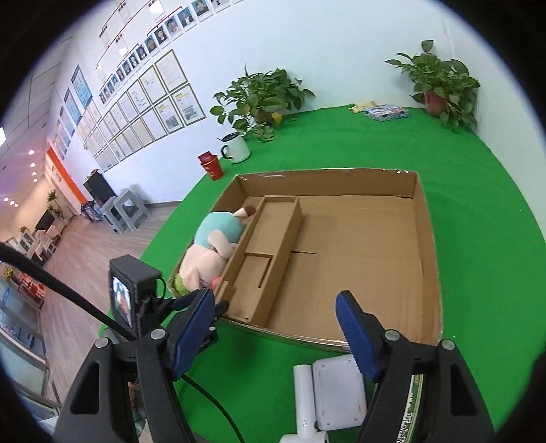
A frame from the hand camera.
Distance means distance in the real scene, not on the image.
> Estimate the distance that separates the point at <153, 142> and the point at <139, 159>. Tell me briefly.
It's about 0.438m.
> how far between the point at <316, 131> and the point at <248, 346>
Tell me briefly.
Around 0.829m, point to point.
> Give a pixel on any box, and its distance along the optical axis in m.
<375, 245>, 0.354m
